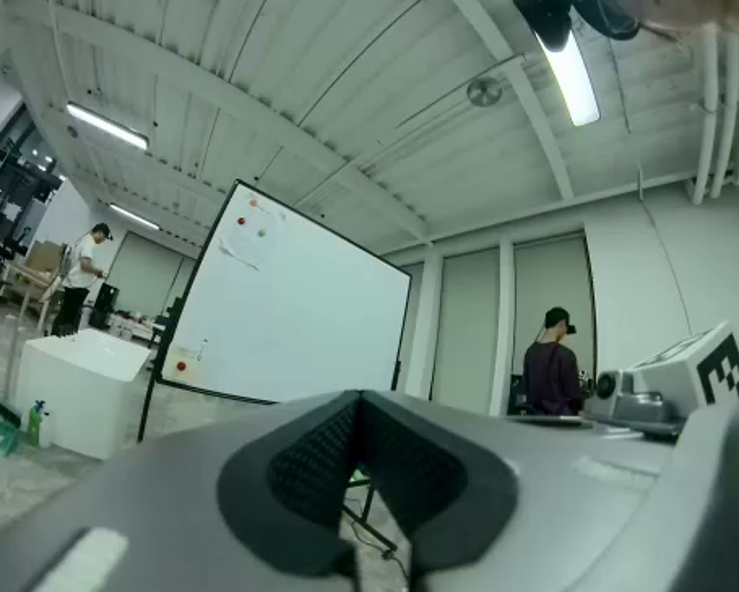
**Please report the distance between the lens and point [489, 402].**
1977 mm

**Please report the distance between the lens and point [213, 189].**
2800 mm

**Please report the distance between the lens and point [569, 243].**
1905 mm

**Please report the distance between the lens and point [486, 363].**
2120 mm

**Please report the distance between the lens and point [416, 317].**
2786 mm

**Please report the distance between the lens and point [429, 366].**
2463 mm

